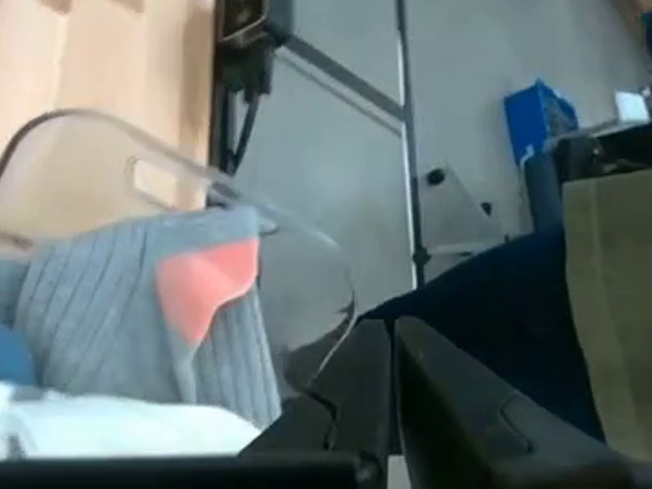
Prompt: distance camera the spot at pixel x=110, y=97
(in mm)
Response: 343 mm, roughly.

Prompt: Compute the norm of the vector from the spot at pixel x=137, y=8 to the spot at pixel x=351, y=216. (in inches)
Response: About 58.5 in.

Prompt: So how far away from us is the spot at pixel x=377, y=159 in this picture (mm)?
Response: Close to 2032 mm.

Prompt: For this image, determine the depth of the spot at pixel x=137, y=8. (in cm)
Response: It's roughly 37.3 cm from the lens.

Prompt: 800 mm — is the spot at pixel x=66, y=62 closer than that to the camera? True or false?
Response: true

